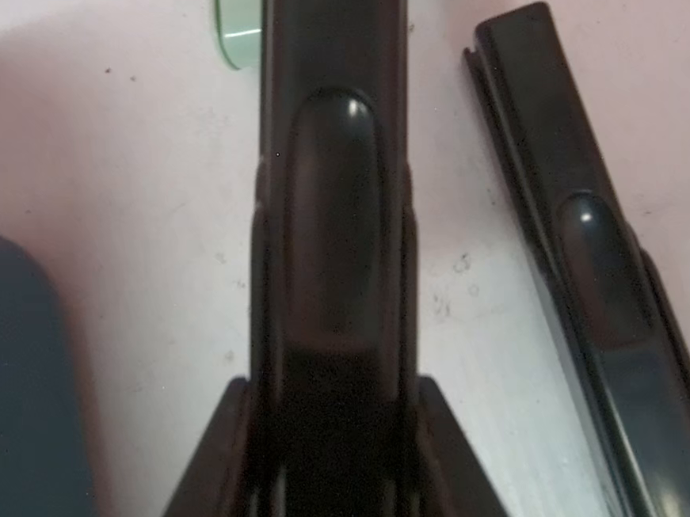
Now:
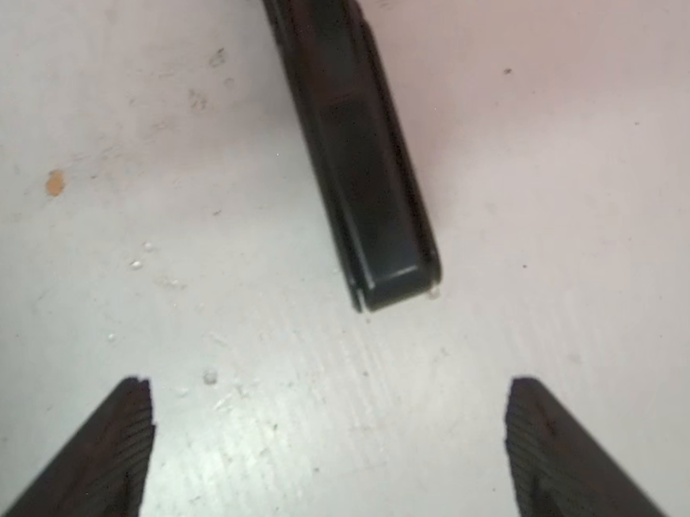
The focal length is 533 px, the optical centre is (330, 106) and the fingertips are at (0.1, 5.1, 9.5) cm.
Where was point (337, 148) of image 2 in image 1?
[626, 409]
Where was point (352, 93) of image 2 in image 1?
[638, 343]
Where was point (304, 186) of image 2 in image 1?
[560, 415]
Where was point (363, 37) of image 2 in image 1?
[647, 278]
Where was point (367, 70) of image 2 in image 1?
[658, 322]
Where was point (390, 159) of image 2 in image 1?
out of view
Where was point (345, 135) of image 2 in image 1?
[636, 399]
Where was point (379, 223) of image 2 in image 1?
[683, 504]
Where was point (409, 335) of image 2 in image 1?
out of view
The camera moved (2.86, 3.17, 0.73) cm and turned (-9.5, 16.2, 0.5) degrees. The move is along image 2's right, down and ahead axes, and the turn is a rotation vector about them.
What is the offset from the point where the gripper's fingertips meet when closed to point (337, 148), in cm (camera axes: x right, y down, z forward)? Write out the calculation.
Same point in image 1: (626, 409)
Lens distortion: small, but non-square pixels can throw off triangulation
Depth by eye: about 14.1 cm
Right of the camera = (x - centre x) * depth / focal length = (337 - 330) * 14.1 / 533 = 0.2 cm
Down from the camera = (y - centre y) * depth / focal length = (148 - 106) * 14.1 / 533 = 1.1 cm
Offset = (right, down, depth) - fingertips = (0.2, 1.1, 14.1) - (0.1, 5.1, 9.5) = (0.1, -4.0, 4.6) cm
Between the fingers? no
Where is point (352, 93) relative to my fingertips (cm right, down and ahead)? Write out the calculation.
Same point in image 1: (638, 343)
Lens distortion: small, but non-square pixels can throw off triangulation
Depth by eye: about 14.1 cm
Right of the camera = (x - centre x) * depth / focal length = (352 - 330) * 14.1 / 533 = 0.6 cm
Down from the camera = (y - centre y) * depth / focal length = (93 - 106) * 14.1 / 533 = -0.3 cm
Offset = (right, down, depth) - fingertips = (0.6, -0.3, 14.1) - (0.1, 5.1, 9.5) = (0.5, -5.4, 4.6) cm
Between the fingers? no
